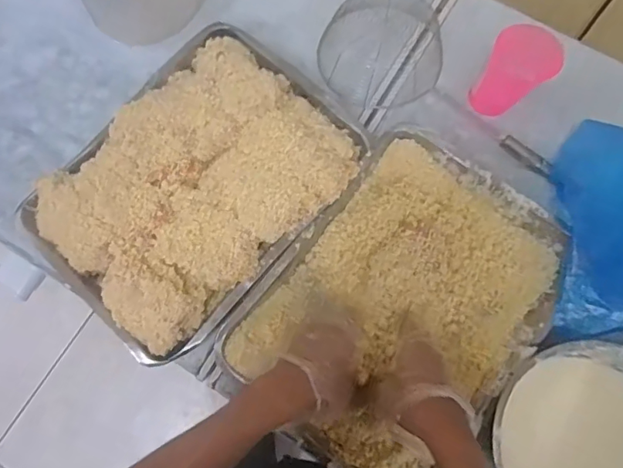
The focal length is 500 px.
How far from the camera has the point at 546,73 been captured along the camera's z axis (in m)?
0.63

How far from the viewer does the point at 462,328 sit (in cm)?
63.4

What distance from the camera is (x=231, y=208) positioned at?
1.906 ft

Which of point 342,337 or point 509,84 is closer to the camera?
point 342,337

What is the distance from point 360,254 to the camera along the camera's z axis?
24.62 inches

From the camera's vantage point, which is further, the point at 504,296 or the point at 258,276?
the point at 504,296

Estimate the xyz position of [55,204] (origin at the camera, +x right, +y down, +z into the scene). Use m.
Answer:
(-0.305, -0.035, 0.562)

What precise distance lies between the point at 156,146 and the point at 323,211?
21.8 cm

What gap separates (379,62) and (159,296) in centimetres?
42.0

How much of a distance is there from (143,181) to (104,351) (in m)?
1.04

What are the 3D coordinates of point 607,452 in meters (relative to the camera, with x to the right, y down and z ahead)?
(0.333, 0.249, 0.624)

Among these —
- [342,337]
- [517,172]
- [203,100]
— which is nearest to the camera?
[342,337]

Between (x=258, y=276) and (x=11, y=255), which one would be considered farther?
(x=11, y=255)

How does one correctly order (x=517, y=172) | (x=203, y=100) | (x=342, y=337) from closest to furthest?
(x=342, y=337)
(x=203, y=100)
(x=517, y=172)

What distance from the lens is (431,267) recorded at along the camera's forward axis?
2.064 feet

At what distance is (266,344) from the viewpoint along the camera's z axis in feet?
1.91

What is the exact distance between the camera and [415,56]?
27.97 inches

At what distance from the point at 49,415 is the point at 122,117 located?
45.94 inches

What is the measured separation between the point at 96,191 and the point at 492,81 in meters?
0.51

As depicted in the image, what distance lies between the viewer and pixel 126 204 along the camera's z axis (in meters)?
0.58

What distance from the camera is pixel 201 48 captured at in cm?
63.6

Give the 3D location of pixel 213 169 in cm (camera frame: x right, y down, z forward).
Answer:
(-12.0, -7.8, 59.1)

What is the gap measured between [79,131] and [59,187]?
4.79 inches
